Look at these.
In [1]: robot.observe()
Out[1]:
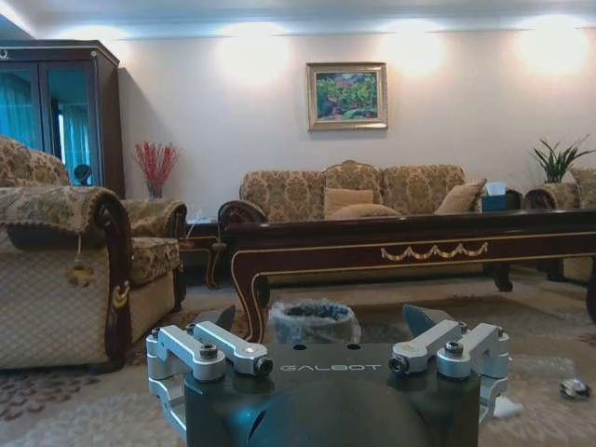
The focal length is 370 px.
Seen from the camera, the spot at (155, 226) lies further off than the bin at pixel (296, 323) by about 1.08 metres.
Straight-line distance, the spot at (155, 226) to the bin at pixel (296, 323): 1.37 metres.
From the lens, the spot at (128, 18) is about 3.55 metres away.
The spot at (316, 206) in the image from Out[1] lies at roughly 3.37 metres from the camera.
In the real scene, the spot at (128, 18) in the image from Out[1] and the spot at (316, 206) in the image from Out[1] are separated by 2.61 metres, point to point.
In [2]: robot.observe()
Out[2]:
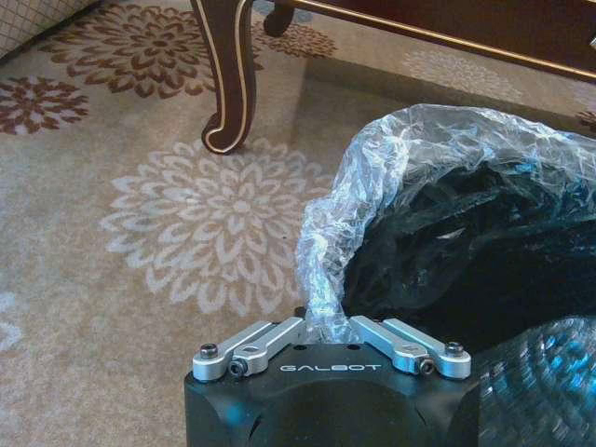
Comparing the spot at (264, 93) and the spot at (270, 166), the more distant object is the spot at (264, 93).
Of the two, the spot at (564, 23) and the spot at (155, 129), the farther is the spot at (155, 129).
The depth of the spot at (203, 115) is 0.87 metres.
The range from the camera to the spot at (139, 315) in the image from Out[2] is 0.51 metres.
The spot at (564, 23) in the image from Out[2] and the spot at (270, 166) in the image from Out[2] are 0.54 metres apart.
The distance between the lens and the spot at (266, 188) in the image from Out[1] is 3.37 metres.
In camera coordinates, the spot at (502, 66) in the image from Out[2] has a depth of 1.55 metres.
